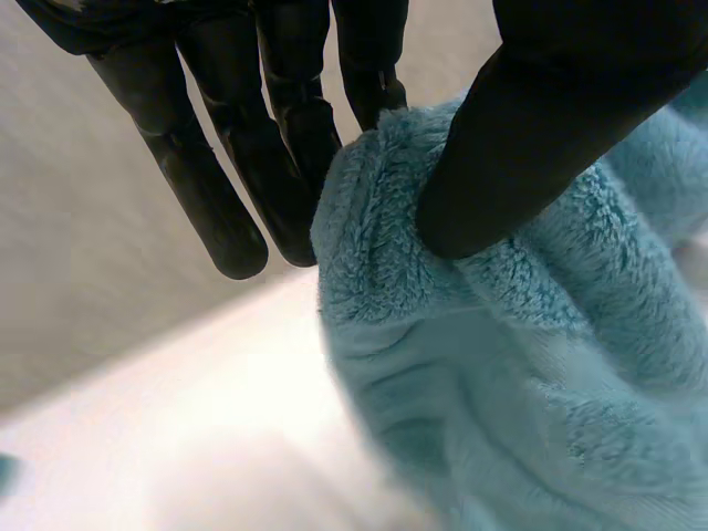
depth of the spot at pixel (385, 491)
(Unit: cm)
around 30.0 centimeters
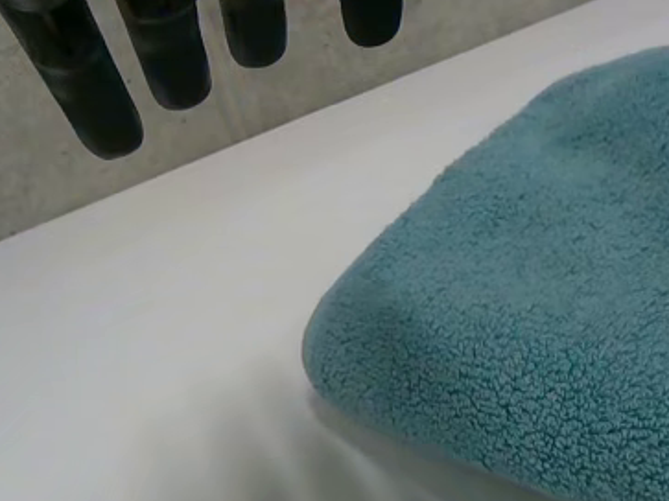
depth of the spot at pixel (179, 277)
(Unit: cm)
around 45.4 centimeters
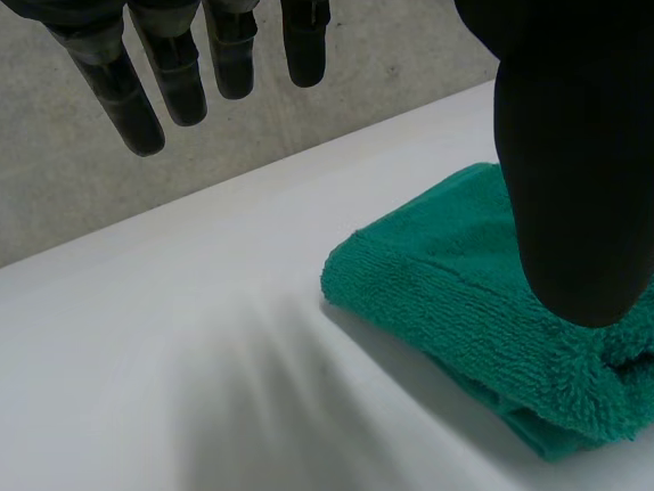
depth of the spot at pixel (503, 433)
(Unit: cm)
around 19.8 centimeters
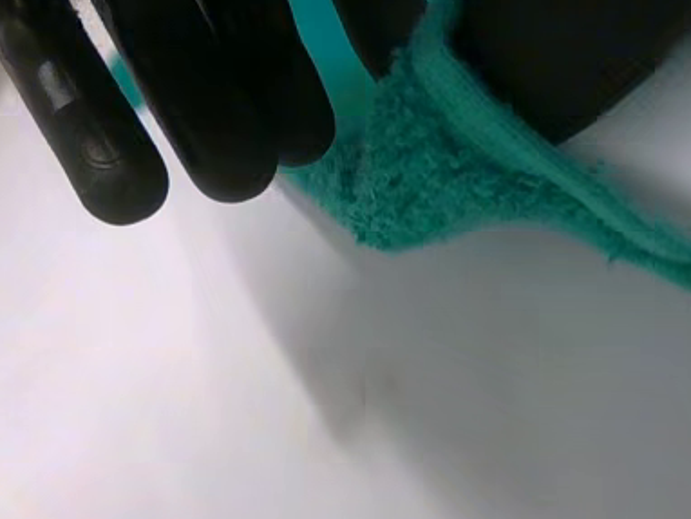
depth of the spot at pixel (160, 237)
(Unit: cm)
around 30.0 centimeters
